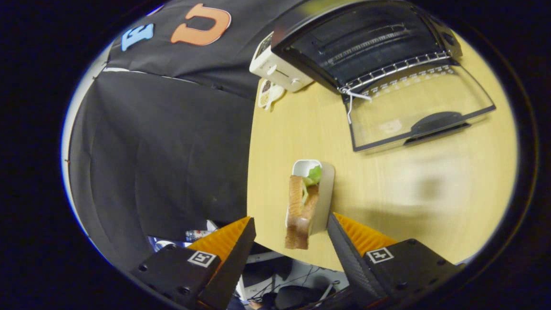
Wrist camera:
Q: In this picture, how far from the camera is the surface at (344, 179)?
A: 9.6 inches
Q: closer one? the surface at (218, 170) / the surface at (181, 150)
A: the surface at (181, 150)
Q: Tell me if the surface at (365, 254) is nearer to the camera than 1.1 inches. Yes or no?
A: no
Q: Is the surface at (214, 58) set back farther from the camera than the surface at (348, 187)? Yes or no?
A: yes
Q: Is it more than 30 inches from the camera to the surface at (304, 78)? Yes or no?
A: no
